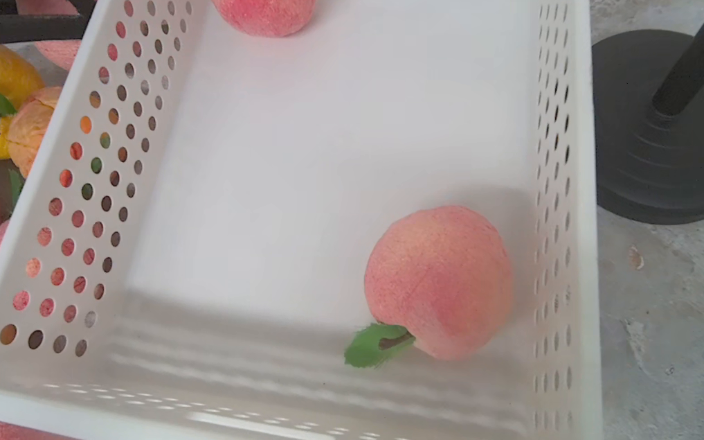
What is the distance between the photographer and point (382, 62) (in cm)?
31.6

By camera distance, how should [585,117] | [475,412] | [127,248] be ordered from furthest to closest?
[127,248] > [475,412] > [585,117]

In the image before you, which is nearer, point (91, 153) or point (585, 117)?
point (585, 117)

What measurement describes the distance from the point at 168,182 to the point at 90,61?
0.274ft

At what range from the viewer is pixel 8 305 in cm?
22.0

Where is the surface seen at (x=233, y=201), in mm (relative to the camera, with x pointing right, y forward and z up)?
(-75, 299, 11)

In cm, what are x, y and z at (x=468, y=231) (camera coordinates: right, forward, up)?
(5.3, 21.1, -0.5)

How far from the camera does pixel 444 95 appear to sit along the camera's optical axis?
11.75 inches

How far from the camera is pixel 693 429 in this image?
0.22 m

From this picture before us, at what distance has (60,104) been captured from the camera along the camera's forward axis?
9.52 inches

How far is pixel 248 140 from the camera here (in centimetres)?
31.3

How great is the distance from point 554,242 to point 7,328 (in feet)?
0.84

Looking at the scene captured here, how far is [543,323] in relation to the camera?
213mm

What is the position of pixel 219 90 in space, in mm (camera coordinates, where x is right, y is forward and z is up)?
(-94, 330, 85)

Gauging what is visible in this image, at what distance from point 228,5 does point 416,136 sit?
14.0cm

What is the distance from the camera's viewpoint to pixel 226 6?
0.29m

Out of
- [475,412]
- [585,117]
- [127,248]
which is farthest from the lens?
[127,248]

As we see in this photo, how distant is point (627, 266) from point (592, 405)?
0.12 metres

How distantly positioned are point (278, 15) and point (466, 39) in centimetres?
12.6

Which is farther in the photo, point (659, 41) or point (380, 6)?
point (380, 6)

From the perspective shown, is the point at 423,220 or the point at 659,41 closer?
the point at 423,220

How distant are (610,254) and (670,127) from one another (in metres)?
0.07

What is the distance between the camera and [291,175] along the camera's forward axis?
11.77 inches
